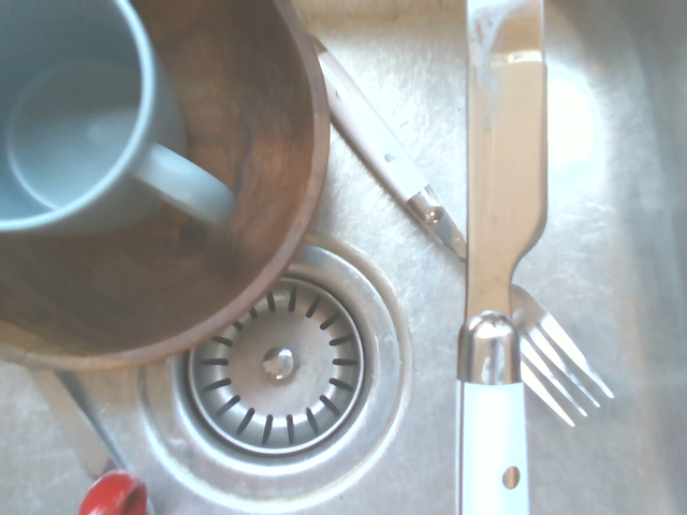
> Which is farther from the spot the photo was taken from, the spot at (33, 337) or the spot at (616, 422)?
the spot at (616, 422)
> How far into the scene is the spot at (655, 71), counting from the camera?
about 26.9 cm
> What depth does the camera see the spot at (657, 302) at?
about 27.9 cm
> Check whether the distance from the camera to the spot at (296, 355) exceeds 15 cm.
yes
> The spot at (201, 346) closer than 60 cm to the lens?
yes
> What's the depth to the spot at (666, 93)?
about 26.5 cm
> Give an estimate of the distance between the spot at (33, 337) and the spot at (201, 346).
about 7.5 cm
